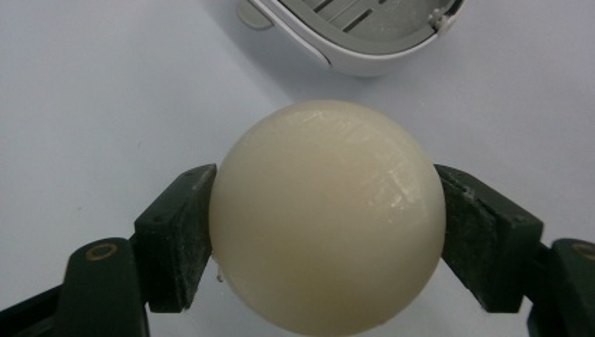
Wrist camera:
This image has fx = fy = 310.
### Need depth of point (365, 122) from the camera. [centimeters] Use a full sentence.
The camera is separated from point (365, 122) by 7.9 centimeters.

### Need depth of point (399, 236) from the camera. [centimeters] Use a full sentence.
The camera is separated from point (399, 236) by 7.5 centimeters.

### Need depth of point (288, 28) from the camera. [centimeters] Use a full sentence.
The camera is separated from point (288, 28) by 14.7 centimeters.

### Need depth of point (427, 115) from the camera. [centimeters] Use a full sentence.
The camera is separated from point (427, 115) by 16.5 centimeters.

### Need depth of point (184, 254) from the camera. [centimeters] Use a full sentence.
The camera is separated from point (184, 254) by 7.0 centimeters.

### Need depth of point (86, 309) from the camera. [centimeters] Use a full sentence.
The camera is separated from point (86, 309) by 5.1 centimeters.

